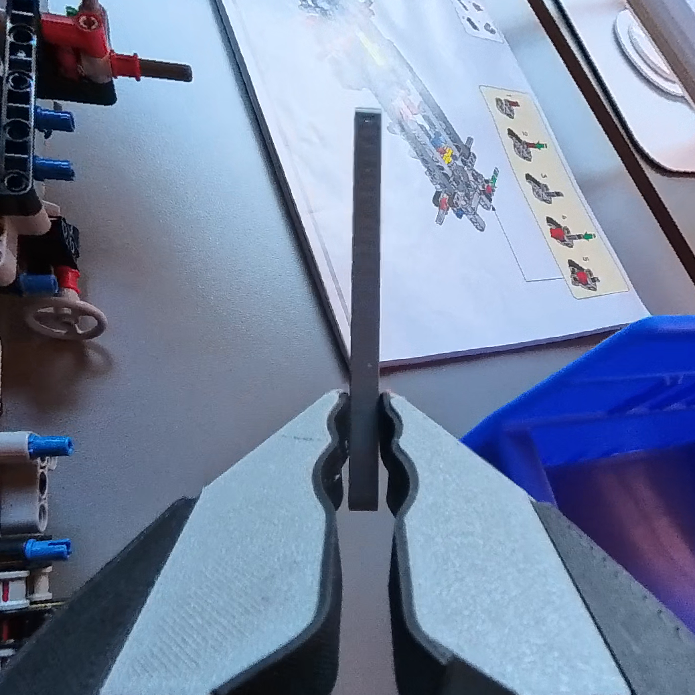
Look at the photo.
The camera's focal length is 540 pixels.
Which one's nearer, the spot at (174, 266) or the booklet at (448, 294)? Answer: spot at (174, 266)
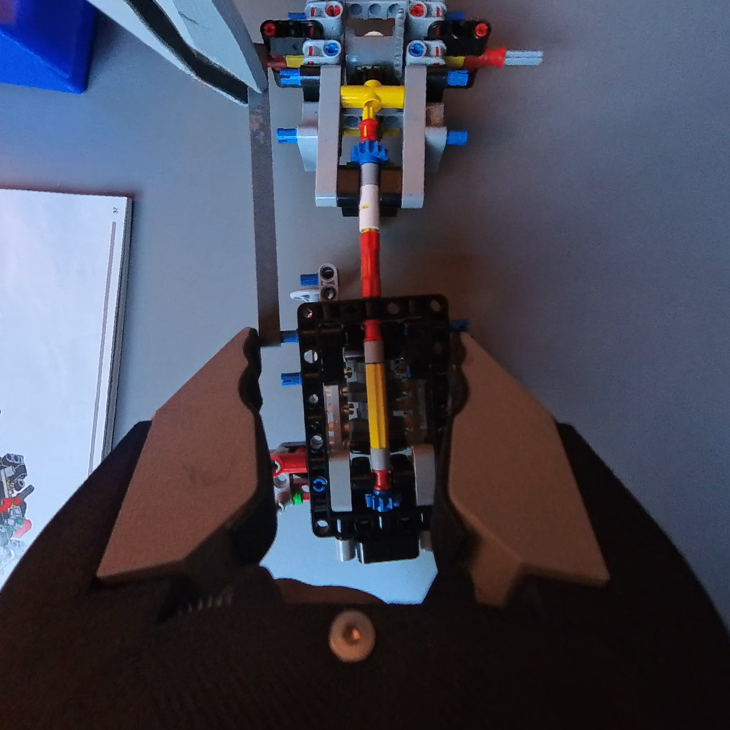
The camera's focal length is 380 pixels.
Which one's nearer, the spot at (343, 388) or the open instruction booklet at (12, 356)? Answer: spot at (343, 388)
